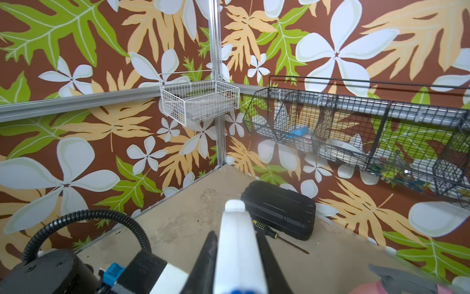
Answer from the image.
Question: How long is the black case located at <275, 205>, measured along its longest visible side in cm?
Answer: 24.3 cm

Question: Determine whether the black case located at <275, 205> is narrower than 29 cm. Return a boolean.
Answer: true

Question: The pink bottle located at <397, 281> or the black case located at <275, 205>: which one is farther away from the camera?
Answer: the black case

